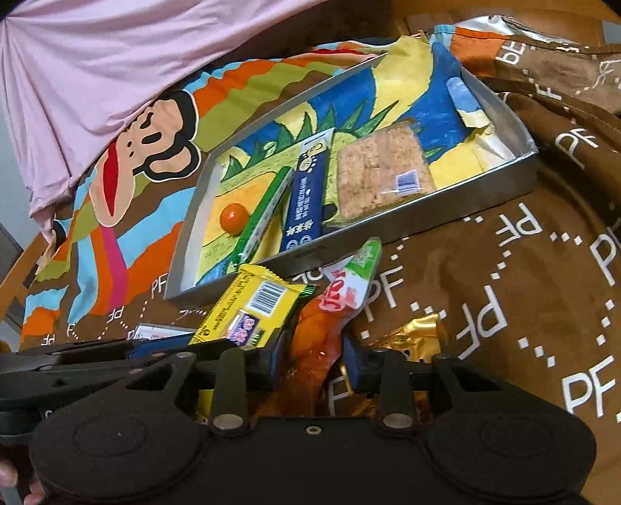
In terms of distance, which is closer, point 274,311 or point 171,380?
point 171,380

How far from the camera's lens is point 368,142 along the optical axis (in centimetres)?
23.9

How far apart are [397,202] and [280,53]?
56.4 cm

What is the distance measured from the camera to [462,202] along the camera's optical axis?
162mm

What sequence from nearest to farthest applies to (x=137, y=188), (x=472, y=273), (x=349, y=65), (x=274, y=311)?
(x=472, y=273)
(x=274, y=311)
(x=349, y=65)
(x=137, y=188)

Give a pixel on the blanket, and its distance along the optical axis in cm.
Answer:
(505, 311), 11.6 cm

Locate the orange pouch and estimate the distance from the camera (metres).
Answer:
(316, 334), 0.148 metres

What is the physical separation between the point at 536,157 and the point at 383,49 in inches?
13.25

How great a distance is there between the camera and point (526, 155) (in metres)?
0.127

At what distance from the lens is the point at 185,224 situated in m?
0.344

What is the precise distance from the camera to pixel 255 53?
1.616 feet

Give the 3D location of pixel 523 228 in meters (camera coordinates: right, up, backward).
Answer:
(0.128, 0.024, -0.143)

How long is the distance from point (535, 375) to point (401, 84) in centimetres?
32.6

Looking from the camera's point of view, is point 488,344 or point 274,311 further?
point 274,311

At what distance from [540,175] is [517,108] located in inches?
2.17

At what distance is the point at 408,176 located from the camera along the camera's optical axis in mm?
189

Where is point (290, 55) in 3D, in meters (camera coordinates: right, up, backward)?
(-0.054, 0.474, -0.522)

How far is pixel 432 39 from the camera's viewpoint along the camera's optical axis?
235 mm

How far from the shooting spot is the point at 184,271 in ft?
1.048
